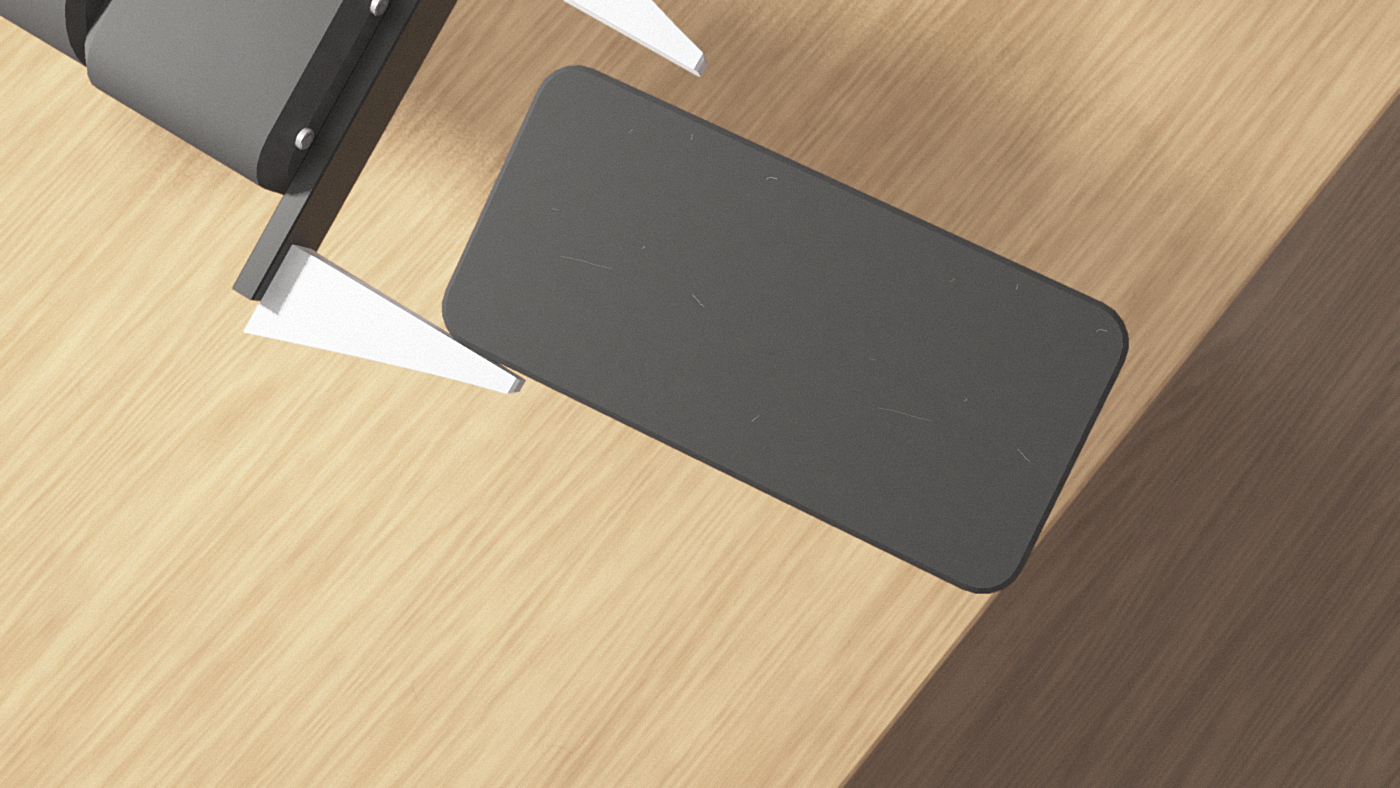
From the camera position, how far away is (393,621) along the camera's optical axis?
2.102 feet

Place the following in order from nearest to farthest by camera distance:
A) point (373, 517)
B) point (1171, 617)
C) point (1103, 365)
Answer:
point (1103, 365)
point (373, 517)
point (1171, 617)

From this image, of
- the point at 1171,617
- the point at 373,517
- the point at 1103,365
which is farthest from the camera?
the point at 1171,617

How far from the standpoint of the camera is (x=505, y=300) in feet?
1.116

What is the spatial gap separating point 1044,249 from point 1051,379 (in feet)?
1.199

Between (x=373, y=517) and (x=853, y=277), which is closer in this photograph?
(x=853, y=277)

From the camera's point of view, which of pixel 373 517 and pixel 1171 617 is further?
pixel 1171 617

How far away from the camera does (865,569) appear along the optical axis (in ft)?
2.113

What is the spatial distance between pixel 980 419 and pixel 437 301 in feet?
1.287

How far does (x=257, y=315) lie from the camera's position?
13.63 inches

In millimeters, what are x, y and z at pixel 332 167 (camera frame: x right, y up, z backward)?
(-84, 52, -342)

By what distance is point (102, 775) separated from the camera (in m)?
0.627

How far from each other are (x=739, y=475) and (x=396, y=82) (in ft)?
0.398

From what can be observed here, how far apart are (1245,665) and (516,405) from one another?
100.9 cm

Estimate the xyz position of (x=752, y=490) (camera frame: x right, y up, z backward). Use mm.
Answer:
(23, -42, -652)

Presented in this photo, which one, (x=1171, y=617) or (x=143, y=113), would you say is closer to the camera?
(x=143, y=113)

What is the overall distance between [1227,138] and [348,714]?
467 mm

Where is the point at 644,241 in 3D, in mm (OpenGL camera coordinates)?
(-12, 34, -336)

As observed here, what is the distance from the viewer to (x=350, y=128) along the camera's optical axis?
34.0cm

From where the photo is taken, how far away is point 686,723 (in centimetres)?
63.0

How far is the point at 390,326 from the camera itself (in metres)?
0.343

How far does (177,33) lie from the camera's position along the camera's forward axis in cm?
33.3

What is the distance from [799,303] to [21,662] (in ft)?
1.497
